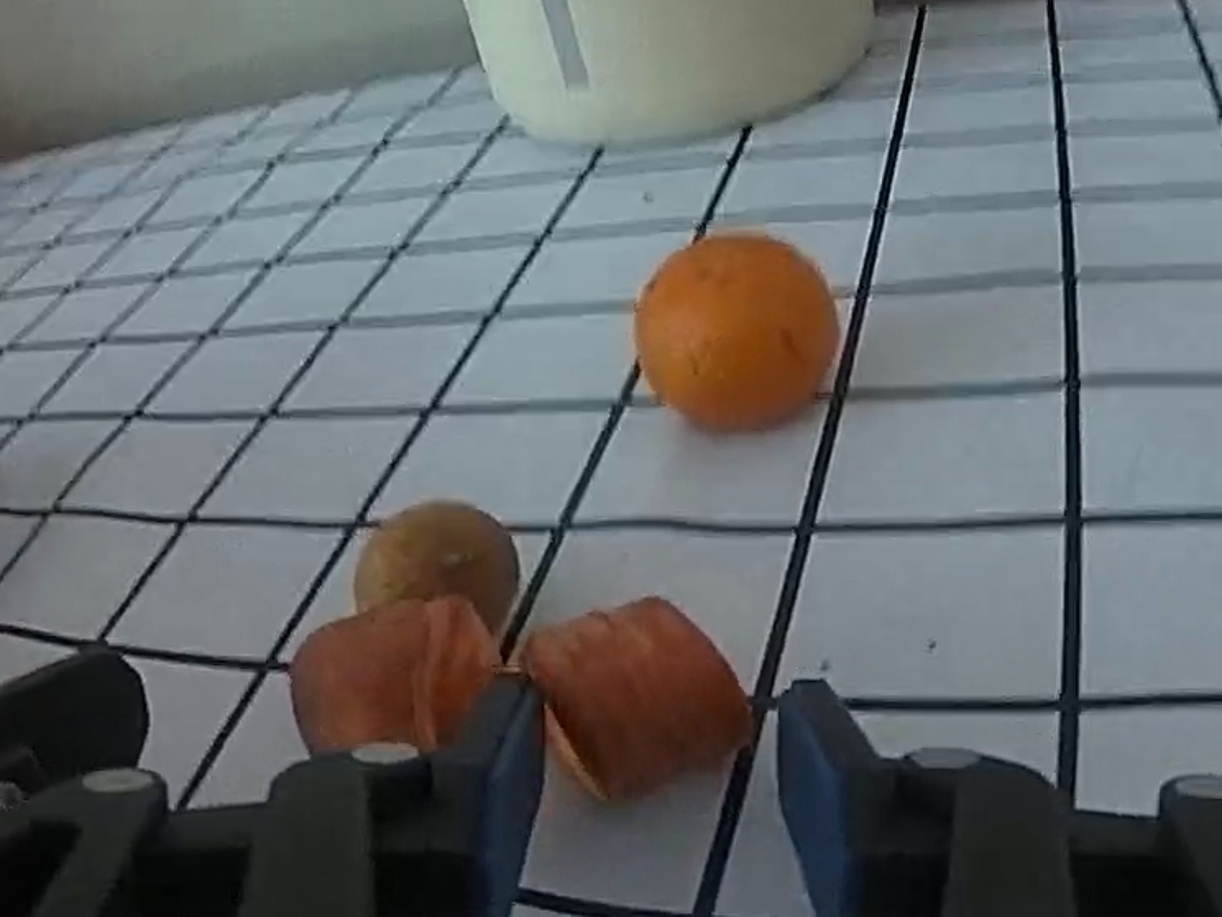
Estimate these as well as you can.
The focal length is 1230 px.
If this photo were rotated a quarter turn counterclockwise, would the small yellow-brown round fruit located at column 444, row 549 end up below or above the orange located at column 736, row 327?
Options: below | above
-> below
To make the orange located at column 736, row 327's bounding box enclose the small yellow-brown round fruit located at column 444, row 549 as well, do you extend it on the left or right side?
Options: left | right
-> left
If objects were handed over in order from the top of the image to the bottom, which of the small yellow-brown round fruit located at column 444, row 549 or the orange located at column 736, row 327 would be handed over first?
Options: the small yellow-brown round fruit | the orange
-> the orange
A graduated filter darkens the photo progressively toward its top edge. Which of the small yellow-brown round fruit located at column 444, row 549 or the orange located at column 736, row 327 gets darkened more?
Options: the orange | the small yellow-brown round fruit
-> the orange
